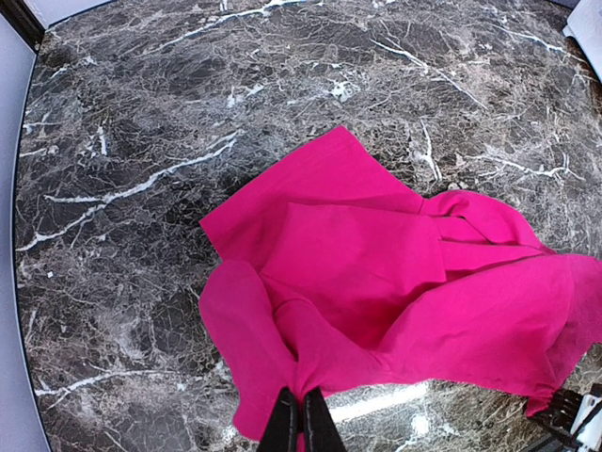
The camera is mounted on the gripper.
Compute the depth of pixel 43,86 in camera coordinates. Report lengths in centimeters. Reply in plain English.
The camera depth at pixel 43,86 is 31.4 centimetres.
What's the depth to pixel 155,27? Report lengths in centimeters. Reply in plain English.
In this image, the depth of pixel 155,27 is roughly 33.5 centimetres.
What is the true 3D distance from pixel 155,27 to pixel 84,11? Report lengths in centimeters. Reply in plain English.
Pixel 155,27 and pixel 84,11 sit about 15.8 centimetres from each other.
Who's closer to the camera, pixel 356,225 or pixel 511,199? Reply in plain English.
From the camera's viewpoint, the closer of pixel 356,225 and pixel 511,199 is pixel 356,225.
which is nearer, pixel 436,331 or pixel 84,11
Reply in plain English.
Checking pixel 436,331 against pixel 84,11, the one with less depth is pixel 436,331.
